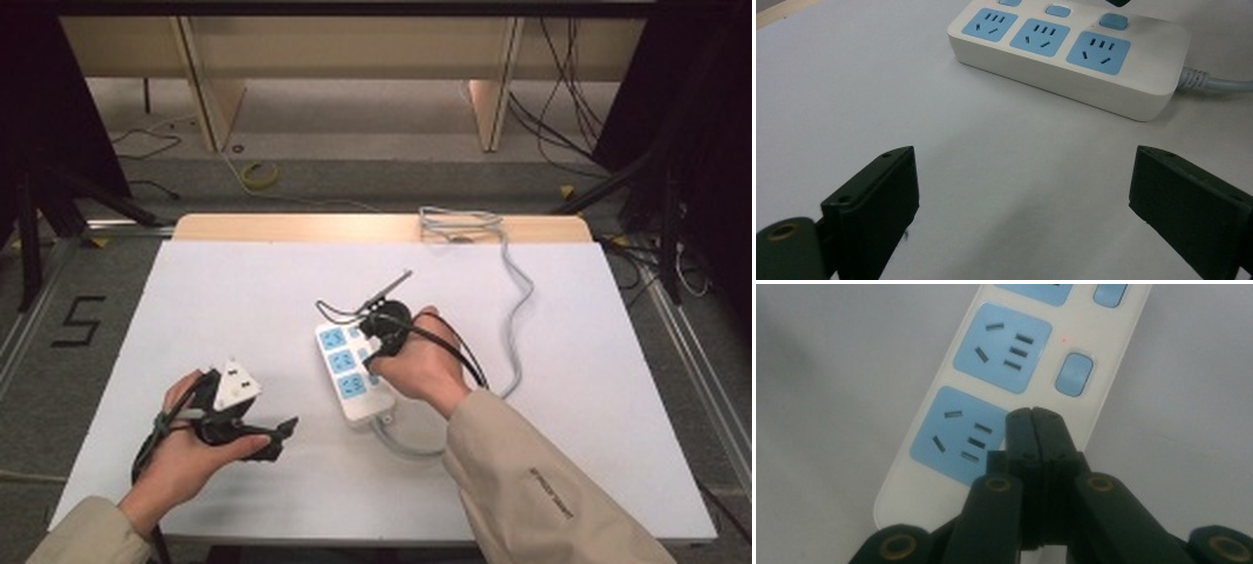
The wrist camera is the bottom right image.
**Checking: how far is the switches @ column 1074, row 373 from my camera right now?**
0.128 metres

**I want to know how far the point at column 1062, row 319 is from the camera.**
0.132 metres

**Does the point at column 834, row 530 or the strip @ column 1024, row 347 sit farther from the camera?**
The point at column 834, row 530

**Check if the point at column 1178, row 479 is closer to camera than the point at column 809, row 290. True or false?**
True

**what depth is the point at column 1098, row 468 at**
0.150 metres

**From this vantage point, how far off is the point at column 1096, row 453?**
0.150 metres

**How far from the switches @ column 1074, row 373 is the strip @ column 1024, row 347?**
0.024 metres

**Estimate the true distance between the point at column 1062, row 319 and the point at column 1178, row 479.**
0.091 metres

